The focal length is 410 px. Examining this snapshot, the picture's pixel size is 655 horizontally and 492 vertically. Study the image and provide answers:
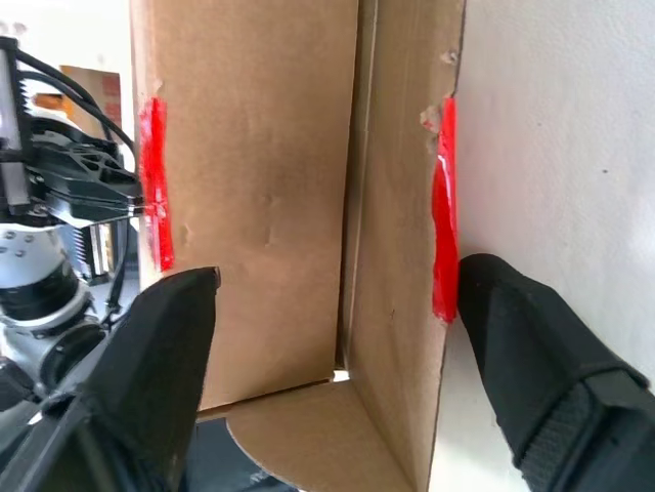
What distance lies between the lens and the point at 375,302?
11.5 centimetres

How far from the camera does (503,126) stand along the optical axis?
0.086 m

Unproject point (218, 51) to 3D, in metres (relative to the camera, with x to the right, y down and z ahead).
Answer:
(-0.024, -0.047, 0.097)

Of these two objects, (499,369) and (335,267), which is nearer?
(499,369)

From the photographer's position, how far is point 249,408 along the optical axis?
0.126 metres

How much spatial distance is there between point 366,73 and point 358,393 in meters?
0.099

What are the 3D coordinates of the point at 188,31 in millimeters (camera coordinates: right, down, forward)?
(-30, -50, 94)

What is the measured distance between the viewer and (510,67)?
0.084 m

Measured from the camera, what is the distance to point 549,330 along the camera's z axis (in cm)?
6.5

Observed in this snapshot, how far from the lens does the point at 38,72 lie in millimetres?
203

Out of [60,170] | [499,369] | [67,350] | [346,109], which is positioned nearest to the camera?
[499,369]

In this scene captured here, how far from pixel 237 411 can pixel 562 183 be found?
0.109 m

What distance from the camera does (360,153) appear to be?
117 mm

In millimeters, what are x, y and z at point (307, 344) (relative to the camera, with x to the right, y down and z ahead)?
(-4, 37, 149)

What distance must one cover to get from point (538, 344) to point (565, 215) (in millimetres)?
32

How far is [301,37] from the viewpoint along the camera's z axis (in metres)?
0.105

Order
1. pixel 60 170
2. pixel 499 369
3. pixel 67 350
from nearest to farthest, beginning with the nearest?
pixel 499 369 → pixel 60 170 → pixel 67 350

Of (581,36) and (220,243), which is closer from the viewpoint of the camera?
(581,36)

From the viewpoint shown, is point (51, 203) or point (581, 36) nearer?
point (581, 36)

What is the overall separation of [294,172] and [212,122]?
0.083ft

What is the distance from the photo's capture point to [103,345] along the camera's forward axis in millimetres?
63

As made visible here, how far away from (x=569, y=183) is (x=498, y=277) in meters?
0.025

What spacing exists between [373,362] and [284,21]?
9.8 centimetres
